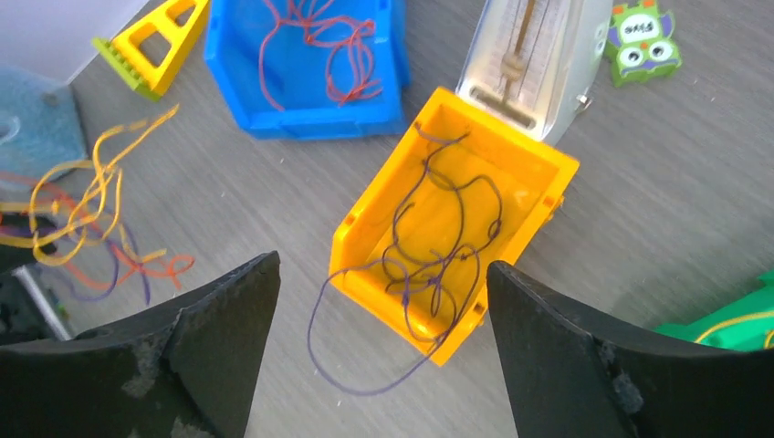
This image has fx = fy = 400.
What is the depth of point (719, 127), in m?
0.330
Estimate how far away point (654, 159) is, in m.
0.336
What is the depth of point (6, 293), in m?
0.437
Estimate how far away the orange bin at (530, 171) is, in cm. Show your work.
Real size ≈ 18.0 cm
Opposite edges: (379, 318), (512, 128)
Apparent size = √((512 - 379)² + (318 - 128)²) = 232 px
Distance = focal length × real size / apparent size = 400 × 18.0 / 232 = 31.0 cm
